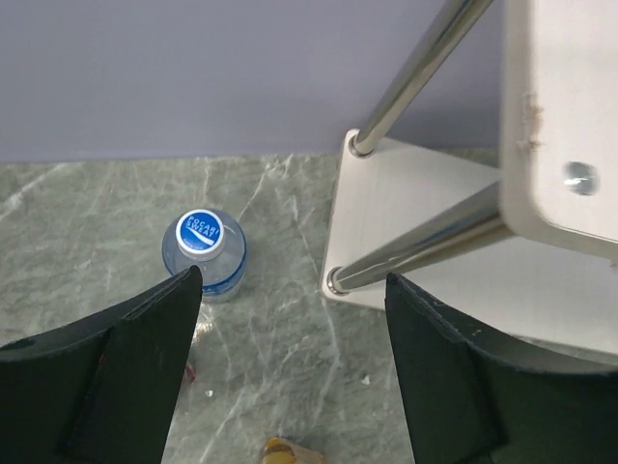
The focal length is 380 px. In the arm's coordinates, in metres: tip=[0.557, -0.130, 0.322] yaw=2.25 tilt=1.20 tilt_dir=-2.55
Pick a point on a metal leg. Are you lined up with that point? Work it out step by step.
Metal leg: pixel (458, 14)
Going straight down, the gripper lands at: (244, 329)
Error right in the picture ≈ 0.110 m
Error up in the picture ≈ 0.185 m
Picture right, in the arm's axes = (cos(yaw), sin(yaw)) = (cos(2.25), sin(2.25)) = (-0.628, 0.778)
Picture up, in the arm's axes = (-sin(yaw), cos(yaw)) = (-0.778, -0.628)
Move = error right × picture right + error up × picture up = 0.110 × (-0.628, 0.778) + 0.185 × (-0.778, -0.628) = (-0.213, -0.031) m
Target = tip + move = (0.557, -0.130) + (-0.213, -0.031) = (0.344, -0.161) m
Length of the move = √((-0.213)² + (-0.031)²) = 0.215 m
Lined up (within 0.02 m)? 0.215 ≥ 0.02, so no
